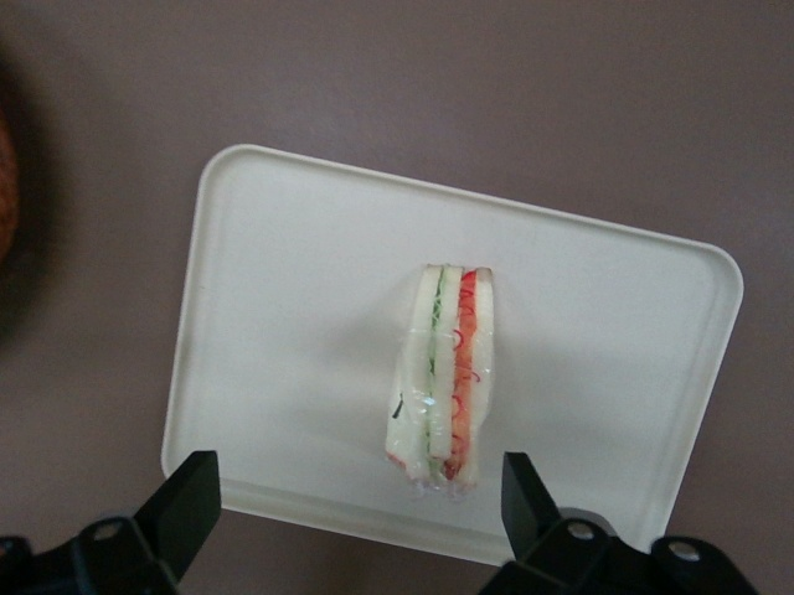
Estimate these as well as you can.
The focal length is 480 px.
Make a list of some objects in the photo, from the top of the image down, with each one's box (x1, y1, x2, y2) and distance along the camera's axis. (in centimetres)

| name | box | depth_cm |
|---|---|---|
| white rectangular tray | [163, 145, 743, 564] | 33.9 |
| wrapped sandwich | [386, 265, 494, 495] | 28.9 |

